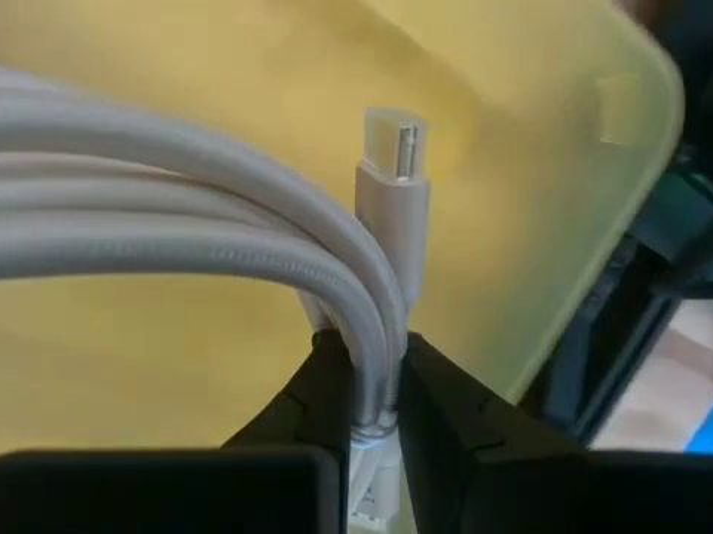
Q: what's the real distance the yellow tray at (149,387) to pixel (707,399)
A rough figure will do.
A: 32 centimeters.
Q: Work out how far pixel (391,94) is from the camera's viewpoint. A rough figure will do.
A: 17 centimeters.
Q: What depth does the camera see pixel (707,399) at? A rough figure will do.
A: 30 centimeters.
